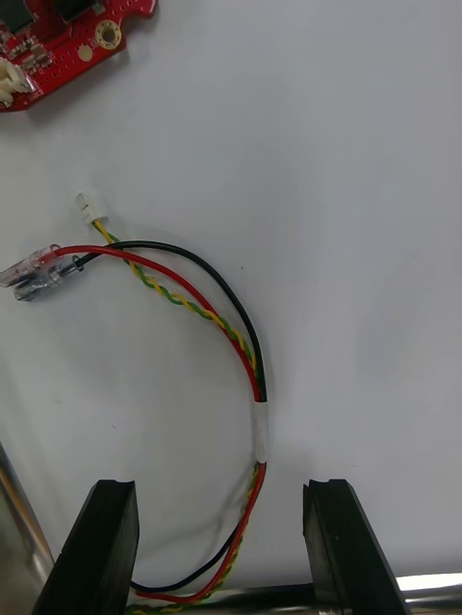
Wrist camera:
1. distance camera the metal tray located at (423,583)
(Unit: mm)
145 mm
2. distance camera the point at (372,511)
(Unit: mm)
137 mm
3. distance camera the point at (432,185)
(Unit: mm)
100 mm
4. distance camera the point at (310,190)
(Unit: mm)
102 mm
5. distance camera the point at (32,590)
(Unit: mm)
143 mm
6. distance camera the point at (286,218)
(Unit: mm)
105 mm
